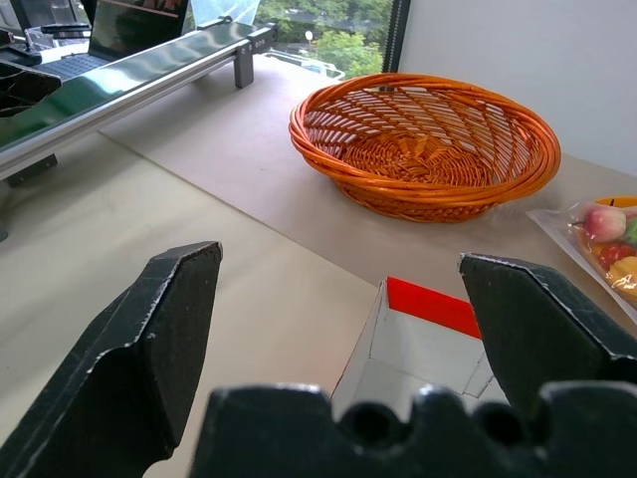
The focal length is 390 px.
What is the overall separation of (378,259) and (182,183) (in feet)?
0.709

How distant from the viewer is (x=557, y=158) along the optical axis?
1.165 feet

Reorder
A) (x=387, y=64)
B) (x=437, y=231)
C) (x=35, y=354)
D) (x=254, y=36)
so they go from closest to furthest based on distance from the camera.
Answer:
(x=35, y=354), (x=437, y=231), (x=254, y=36), (x=387, y=64)

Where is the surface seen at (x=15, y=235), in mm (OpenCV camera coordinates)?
(-257, -4, 331)

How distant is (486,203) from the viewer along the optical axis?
0.319m

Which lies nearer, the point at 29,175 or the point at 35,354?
the point at 35,354

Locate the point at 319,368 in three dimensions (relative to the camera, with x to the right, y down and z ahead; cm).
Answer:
(0.3, 8.2, 24.9)

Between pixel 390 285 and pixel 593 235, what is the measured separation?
8.74 inches

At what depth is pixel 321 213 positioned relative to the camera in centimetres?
38.2

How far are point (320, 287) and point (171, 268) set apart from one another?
0.236 meters

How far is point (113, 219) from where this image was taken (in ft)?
1.159

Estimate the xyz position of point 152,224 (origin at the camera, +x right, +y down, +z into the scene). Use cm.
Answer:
(-14.5, -1.3, 35.0)

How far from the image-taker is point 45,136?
32.6 cm

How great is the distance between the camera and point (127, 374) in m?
0.059

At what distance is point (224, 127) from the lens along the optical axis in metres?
0.504

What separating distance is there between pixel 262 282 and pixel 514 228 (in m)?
0.246

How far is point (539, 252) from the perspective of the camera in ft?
1.148

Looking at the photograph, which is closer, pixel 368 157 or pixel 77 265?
pixel 77 265

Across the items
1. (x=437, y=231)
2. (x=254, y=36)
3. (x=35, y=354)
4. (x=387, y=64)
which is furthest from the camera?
(x=387, y=64)

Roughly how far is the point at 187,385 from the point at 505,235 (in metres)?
0.357

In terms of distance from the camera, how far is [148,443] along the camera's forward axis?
0.214 feet

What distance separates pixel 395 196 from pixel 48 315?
0.273 metres
